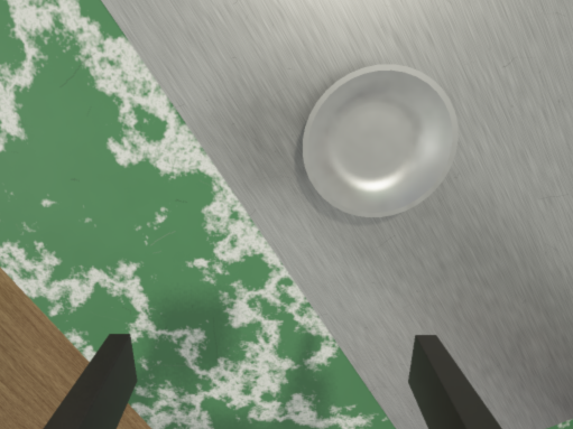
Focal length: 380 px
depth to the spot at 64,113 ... 22.4 centimetres
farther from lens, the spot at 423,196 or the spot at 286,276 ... The spot at 286,276
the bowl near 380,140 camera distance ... 22.8 centimetres
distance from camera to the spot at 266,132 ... 22.9 centimetres
